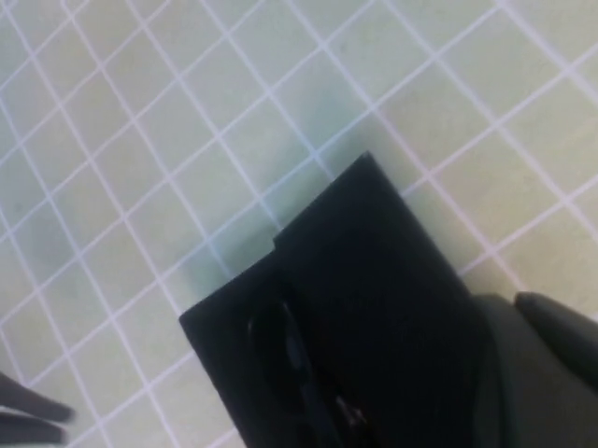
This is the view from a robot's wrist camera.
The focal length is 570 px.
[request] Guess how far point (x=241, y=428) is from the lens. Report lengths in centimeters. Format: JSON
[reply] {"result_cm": 27.5}
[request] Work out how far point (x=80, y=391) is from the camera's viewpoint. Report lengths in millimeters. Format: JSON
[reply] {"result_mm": 340}
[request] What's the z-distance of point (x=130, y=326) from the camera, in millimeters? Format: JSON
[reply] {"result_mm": 333}
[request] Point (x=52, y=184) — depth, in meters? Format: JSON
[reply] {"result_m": 0.370}
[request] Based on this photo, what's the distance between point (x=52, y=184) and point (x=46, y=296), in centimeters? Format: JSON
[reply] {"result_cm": 7.2}
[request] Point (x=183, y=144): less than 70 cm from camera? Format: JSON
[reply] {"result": true}
